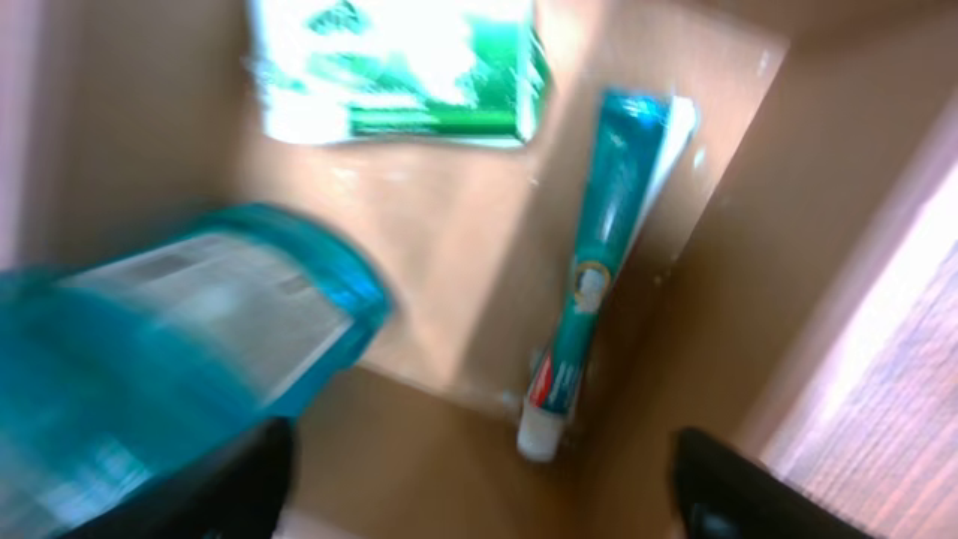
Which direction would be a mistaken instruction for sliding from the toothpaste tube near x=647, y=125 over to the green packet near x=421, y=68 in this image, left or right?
Right
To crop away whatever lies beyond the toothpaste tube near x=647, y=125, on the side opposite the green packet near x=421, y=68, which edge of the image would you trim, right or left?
Right
